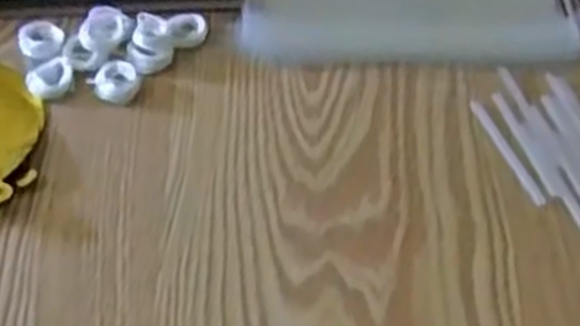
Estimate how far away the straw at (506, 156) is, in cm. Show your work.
Edge pixels: (471, 101), (543, 205)
True size ~ 6.8 cm
Size in the image = sqrt((543 - 471)**2 + (205 - 101)**2) = 126 px
Focal length ~ 990 px
Distance = focal length * true size / size in the image = 990 * 6.8 / 126 = 53.4 cm
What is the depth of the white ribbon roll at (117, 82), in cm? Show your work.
Edge pixels: (91, 82), (142, 82)
True size ~ 2.7 cm
Size in the image = 142 - 91 = 51 px
Distance = focal length * true size / size in the image = 990 * 2.7 / 51 = 52.4 cm
